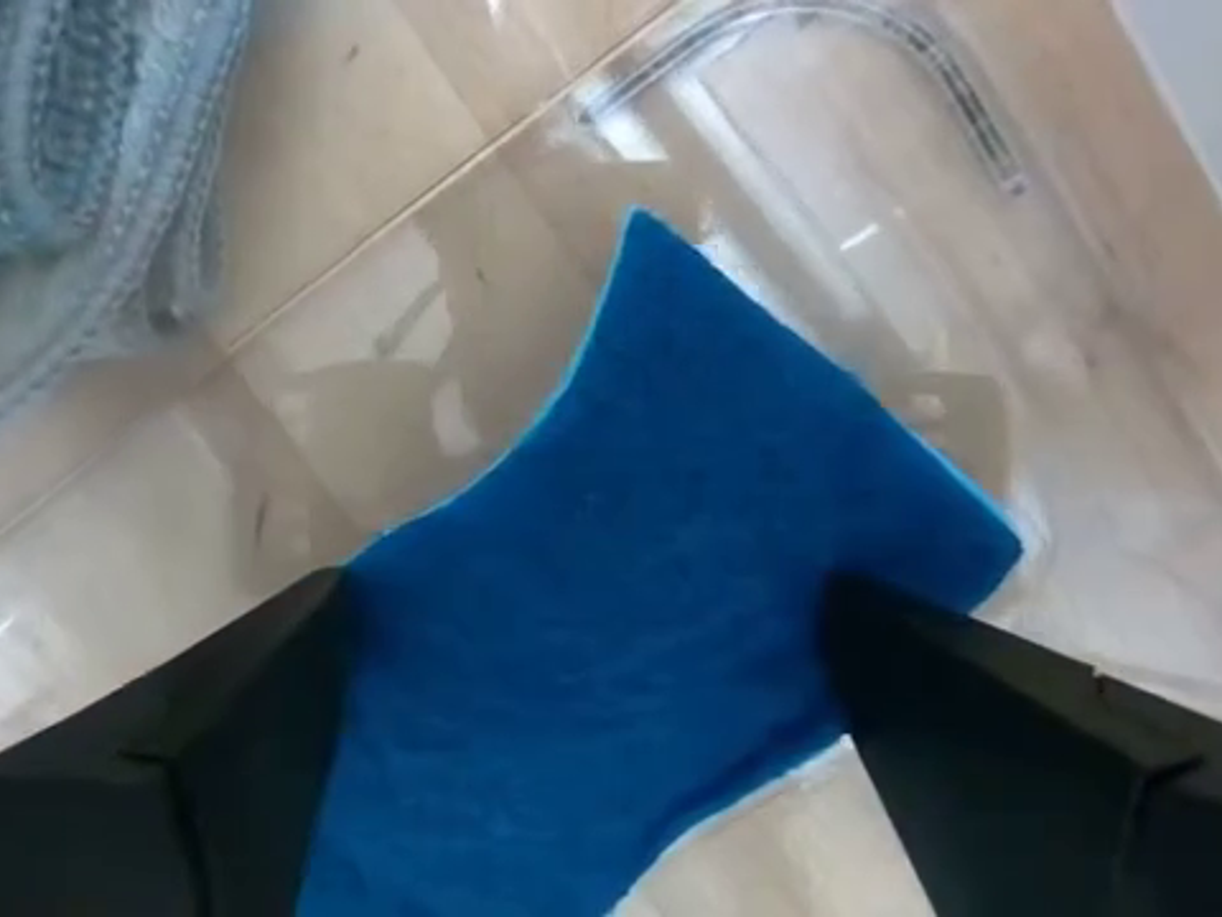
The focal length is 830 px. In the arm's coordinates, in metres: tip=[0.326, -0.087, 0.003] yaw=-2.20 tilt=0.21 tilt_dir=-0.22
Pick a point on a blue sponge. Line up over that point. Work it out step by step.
Blue sponge: at (655, 587)
Where the gripper would land: (597, 602)
Error right in the image ~ 0.007 m
Error up in the image ~ 0.004 m
Image right, in the arm's axes = (cos(yaw), sin(yaw)) = (cos(-2.20), sin(-2.20)) = (-0.589, -0.808)
Image up, in the arm's axes = (-sin(yaw), cos(yaw)) = (0.808, -0.589)
Move = error right * image right + error up * image up = 0.007 * (-0.589, -0.808) + 0.004 * (0.808, -0.589) = (-0.001, -0.008) m
Goal = tip + move = (0.326, -0.087) + (-0.001, -0.008) = (0.325, -0.095) m
Length of the move = sqrt((-0.001)**2 + (-0.008)**2) = 0.008 m
Already lined up (within 0.02 m)? 0.008 < 0.02, so yes
